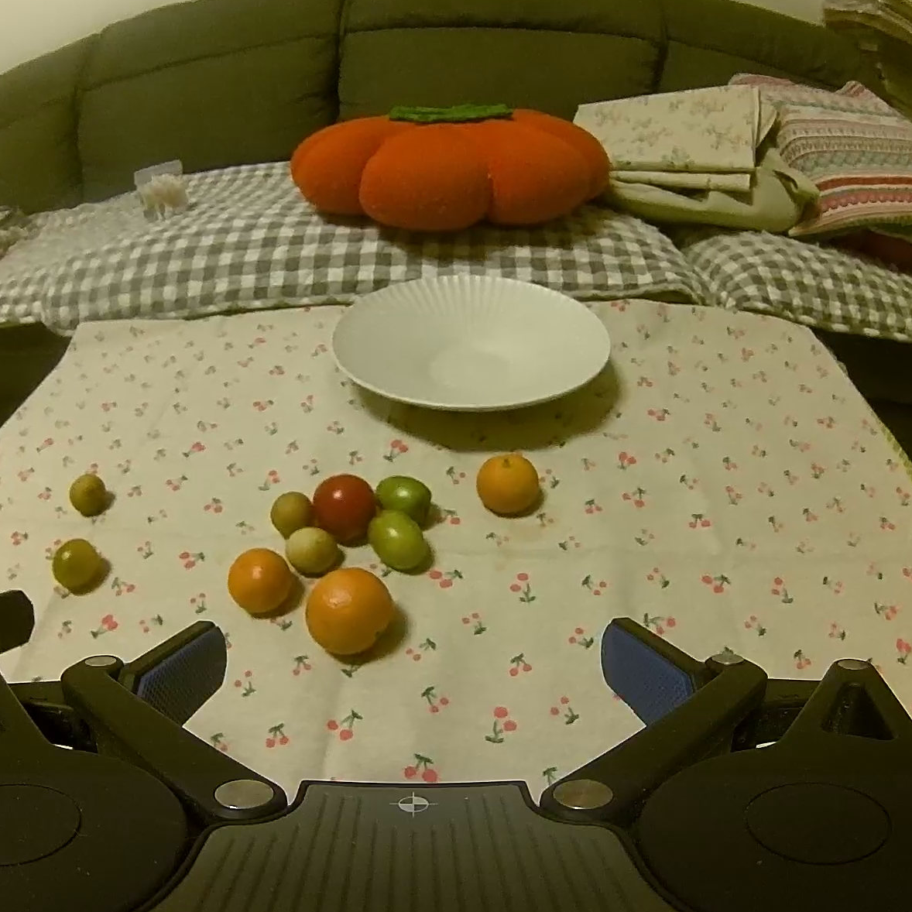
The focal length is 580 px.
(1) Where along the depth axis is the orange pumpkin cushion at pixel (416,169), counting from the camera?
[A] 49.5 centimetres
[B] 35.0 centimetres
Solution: A
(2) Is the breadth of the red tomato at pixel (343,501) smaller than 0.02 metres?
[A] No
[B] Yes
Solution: A
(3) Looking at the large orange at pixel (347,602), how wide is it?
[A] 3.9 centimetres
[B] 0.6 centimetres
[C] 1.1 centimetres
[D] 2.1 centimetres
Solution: A
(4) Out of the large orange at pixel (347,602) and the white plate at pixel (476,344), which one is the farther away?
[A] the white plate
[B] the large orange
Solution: A
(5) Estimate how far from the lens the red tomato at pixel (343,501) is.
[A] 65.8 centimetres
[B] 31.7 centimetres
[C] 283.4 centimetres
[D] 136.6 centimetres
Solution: B
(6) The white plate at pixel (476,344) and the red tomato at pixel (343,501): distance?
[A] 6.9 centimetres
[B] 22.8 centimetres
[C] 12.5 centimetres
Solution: B
